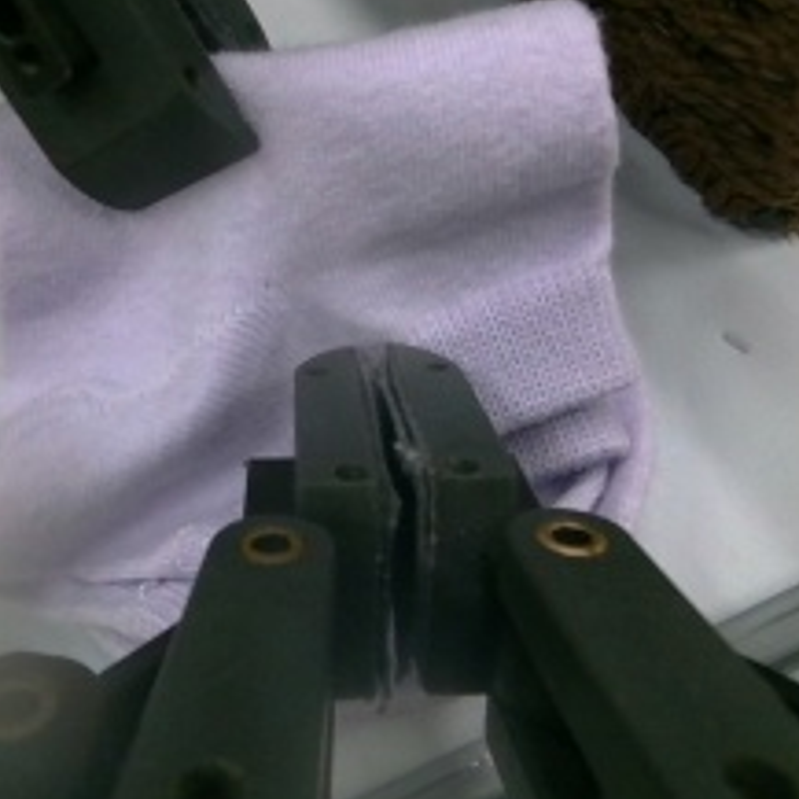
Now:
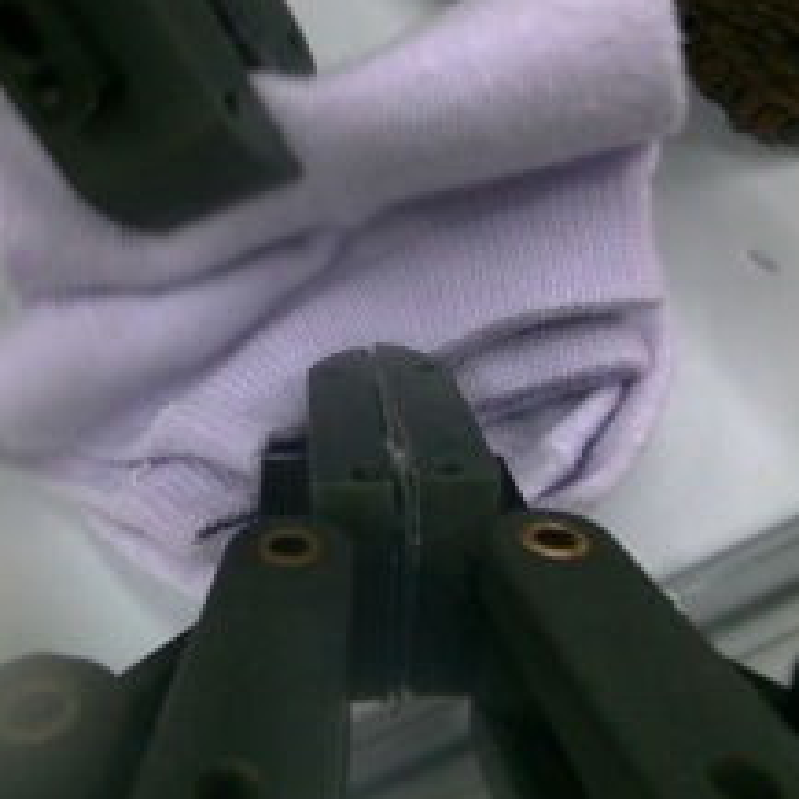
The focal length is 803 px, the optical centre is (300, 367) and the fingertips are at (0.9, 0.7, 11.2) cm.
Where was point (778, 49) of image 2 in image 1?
[746, 142]
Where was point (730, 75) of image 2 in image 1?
[703, 164]
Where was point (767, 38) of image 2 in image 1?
[736, 132]
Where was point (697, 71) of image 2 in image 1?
[671, 156]
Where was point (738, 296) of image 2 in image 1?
[712, 375]
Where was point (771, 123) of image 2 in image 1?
[742, 209]
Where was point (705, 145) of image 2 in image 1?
[679, 229]
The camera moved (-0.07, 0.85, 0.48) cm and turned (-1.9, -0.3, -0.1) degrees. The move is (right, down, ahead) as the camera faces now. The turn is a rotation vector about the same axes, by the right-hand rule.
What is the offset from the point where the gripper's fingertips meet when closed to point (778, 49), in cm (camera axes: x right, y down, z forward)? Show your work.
In image 1: (746, 142)
Lens distortion: small
Without the rotation = (746, 142) rotated by (1.9, 0.3, 0.1) degrees = (756, 113)
Parallax in y = 113 - 49 = 64 px
Pixels from centre = 113 - 367 = -254 px
Depth = (focal length * move down - pixels from centre * move ahead) / parallax = (803 * 0.85 - (-254) * 0.48) / 64 = (682.55 - (-121.92)) / 64 = 804.47 / 64 = 12.6 cm
Right of the camera = (x - centre x) * depth / focal length = (778 - 300) * 12.6 / 803 = 7.5 cm
Down from the camera = (y - centre y) * depth / focal length = (49 - 367) * 12.6 / 803 = -5.0 cm
Offset = (right, down, depth) - fingertips = (7.5, -5.0, 12.6) - (0.9, 0.7, 11.2) = (6.6, -5.7, 1.4) cm
Between the fingers? no
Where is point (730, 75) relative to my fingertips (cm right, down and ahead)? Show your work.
In image 1: (703, 164)
Lens distortion: small
Without the rotation = (703, 164) rotated by (1.9, 0.3, 0.1) degrees = (712, 136)
Parallax in y = 136 - 75 = 61 px
Pixels from centre = 136 - 367 = -231 px
Depth = (focal length * move down - pixels from centre * move ahead) / parallax = (803 * 0.85 - (-231) * 0.48) / 61 = (682.55 - (-110.88)) / 61 = 793.43 / 61 = 13.0 cm
Right of the camera = (x - centre x) * depth / focal length = (730 - 300) * 13.0 / 803 = 7.0 cm
Down from the camera = (y - centre y) * depth / focal length = (75 - 367) * 13.0 / 803 = -4.7 cm
Offset = (right, down, depth) - fingertips = (7.0, -4.7, 13.0) - (0.9, 0.7, 11.2) = (6.1, -5.4, 1.8) cm
Between the fingers? no
